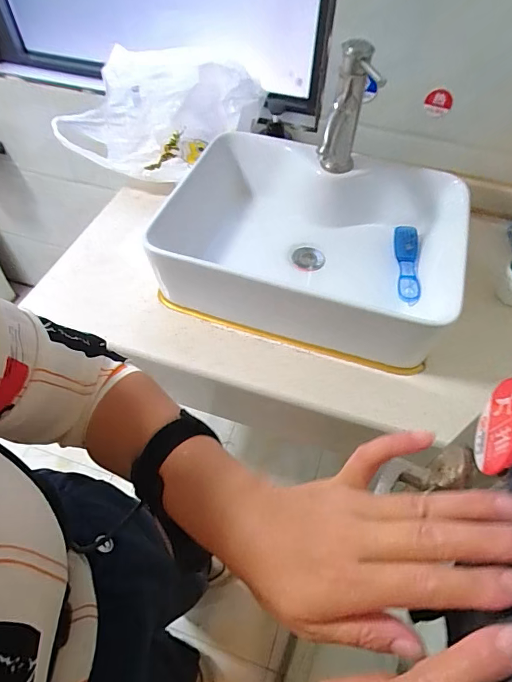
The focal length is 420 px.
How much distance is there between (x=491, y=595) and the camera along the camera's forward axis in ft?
0.600

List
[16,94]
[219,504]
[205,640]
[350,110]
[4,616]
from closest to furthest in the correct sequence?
[4,616] < [219,504] < [350,110] < [16,94] < [205,640]

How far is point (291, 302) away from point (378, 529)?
448 mm

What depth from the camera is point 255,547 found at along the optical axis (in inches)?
9.43

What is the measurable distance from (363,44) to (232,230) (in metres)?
0.401

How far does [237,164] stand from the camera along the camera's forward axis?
33.27 inches

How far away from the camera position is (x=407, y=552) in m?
0.202

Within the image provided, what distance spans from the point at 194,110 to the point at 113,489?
27.51 inches

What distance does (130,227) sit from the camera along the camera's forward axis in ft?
2.646

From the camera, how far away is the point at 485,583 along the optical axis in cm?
18.5

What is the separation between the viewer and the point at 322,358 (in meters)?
0.676

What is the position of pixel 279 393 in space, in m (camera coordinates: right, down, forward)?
(0.036, 0.080, 0.642)

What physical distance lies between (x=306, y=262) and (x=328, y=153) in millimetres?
198

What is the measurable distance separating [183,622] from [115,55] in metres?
1.373

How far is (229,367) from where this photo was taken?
2.171 ft

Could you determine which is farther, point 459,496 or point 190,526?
point 190,526

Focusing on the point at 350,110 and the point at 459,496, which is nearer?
the point at 459,496

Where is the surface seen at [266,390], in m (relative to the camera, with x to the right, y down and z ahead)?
(0.015, 0.076, 0.645)

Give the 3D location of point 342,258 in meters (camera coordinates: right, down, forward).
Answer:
(0.171, -0.162, 0.824)

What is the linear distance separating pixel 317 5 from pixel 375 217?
0.478 meters

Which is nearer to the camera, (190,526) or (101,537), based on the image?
(190,526)

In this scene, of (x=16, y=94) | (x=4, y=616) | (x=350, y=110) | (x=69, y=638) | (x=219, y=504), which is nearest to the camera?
(x=4, y=616)

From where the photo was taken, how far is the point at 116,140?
2.849 feet
